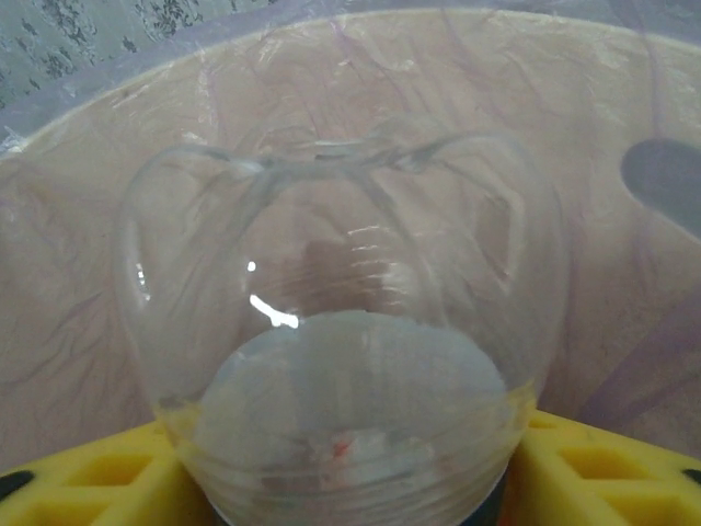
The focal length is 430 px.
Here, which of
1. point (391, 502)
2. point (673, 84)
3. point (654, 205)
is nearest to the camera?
point (391, 502)

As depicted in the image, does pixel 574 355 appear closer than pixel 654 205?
No

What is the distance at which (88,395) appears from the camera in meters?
0.166

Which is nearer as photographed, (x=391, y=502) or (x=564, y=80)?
(x=391, y=502)

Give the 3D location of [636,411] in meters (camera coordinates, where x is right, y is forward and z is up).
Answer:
(0.119, 0.176, -0.062)

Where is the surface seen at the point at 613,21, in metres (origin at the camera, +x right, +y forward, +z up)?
(0.078, 0.126, 0.072)

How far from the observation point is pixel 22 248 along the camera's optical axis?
0.131m

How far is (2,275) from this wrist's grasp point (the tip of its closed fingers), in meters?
0.116

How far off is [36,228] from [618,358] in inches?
8.97

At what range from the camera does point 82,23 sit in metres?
0.334

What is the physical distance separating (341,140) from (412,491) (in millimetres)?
146

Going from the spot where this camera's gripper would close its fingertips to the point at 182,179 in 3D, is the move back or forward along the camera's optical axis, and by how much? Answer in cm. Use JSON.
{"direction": "forward", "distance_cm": 7.0}

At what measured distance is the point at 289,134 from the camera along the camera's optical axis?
175 millimetres

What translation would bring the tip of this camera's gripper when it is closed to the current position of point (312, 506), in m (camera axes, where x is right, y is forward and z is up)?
(-0.007, -0.033, 0.001)

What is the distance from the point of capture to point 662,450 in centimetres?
6.8

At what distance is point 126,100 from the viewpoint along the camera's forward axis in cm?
14.2

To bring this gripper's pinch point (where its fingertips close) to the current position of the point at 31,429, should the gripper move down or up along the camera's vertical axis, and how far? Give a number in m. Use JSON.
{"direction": "down", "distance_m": 0.021}

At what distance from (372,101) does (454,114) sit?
3.3 centimetres

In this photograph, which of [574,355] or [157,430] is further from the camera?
[574,355]

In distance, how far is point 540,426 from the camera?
78 millimetres

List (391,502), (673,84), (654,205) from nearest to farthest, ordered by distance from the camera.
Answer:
(391,502) → (673,84) → (654,205)

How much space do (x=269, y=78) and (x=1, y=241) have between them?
0.102m

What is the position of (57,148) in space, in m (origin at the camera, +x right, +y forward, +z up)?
(-0.092, 0.132, 0.036)

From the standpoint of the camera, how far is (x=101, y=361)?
0.168 metres

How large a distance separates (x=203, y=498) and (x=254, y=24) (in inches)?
5.71

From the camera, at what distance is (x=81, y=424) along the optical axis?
163 mm
